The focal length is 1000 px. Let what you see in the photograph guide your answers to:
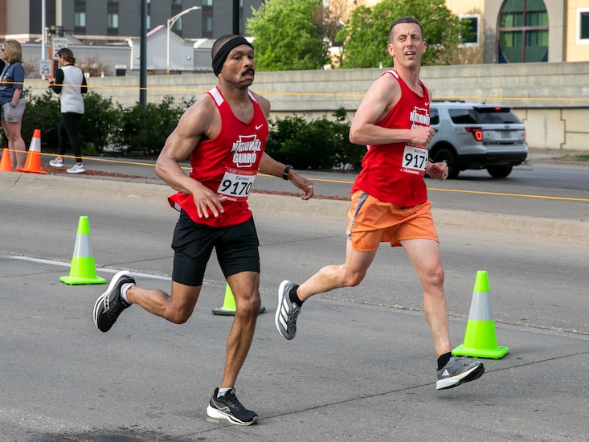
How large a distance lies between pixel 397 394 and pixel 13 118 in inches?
490

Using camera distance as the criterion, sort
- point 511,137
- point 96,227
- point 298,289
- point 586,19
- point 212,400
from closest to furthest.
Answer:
point 212,400 < point 298,289 < point 96,227 < point 511,137 < point 586,19

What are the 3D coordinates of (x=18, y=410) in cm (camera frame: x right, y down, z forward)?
(-137, 94, 498)

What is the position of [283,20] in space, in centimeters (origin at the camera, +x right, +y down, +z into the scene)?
(-89, -1586, 7907)

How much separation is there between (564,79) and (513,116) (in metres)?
13.5

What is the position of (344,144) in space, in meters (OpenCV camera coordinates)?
(0.99, -1.53, 19.93)

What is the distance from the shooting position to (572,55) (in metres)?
59.8

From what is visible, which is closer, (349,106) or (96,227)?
(96,227)

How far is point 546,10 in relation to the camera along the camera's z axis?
200ft

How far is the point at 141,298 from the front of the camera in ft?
18.2

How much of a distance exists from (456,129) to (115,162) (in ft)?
22.3

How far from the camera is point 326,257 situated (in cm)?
1015

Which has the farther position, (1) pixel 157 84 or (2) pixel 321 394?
(1) pixel 157 84

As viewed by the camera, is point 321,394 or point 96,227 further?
point 96,227

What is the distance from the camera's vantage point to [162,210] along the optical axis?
13893mm

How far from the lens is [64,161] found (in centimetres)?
1942

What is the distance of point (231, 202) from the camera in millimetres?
5113

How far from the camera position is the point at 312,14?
78615mm

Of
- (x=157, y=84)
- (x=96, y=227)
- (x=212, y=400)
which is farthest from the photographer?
(x=157, y=84)

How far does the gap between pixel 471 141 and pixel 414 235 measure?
14.3m

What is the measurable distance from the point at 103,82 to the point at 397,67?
3926cm

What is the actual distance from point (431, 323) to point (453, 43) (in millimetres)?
56089

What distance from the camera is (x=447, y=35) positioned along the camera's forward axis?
59.9 m
